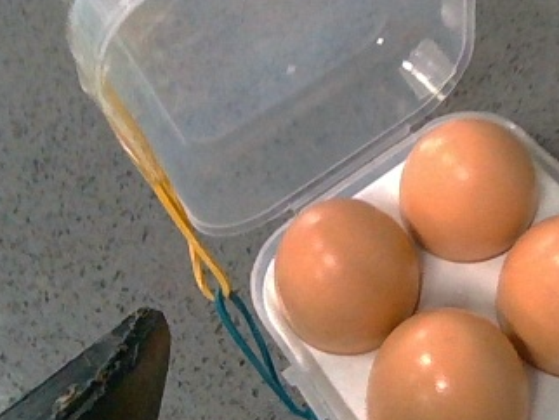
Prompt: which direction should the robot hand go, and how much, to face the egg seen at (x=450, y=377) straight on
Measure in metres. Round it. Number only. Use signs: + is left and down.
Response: [-0.01, +0.05]

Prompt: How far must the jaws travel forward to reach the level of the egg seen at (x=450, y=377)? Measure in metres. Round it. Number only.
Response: 0.04

